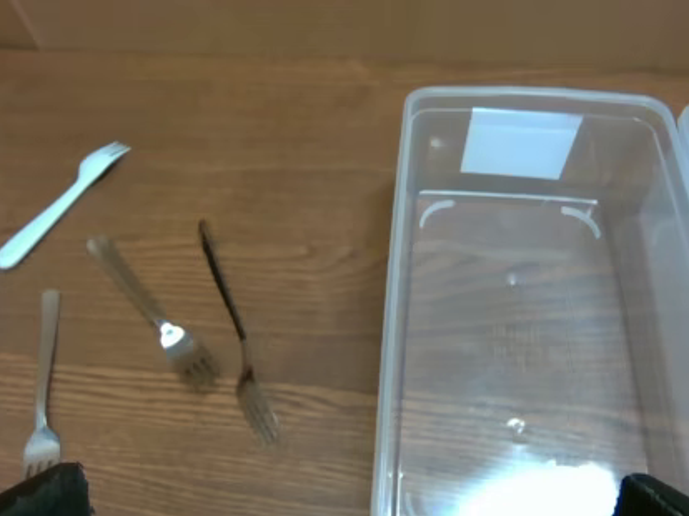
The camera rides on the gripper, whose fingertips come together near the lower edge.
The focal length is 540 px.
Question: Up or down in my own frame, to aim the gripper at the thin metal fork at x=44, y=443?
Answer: down

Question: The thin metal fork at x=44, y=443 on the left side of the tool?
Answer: yes

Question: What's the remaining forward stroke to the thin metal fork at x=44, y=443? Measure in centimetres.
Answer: 21.1 centimetres

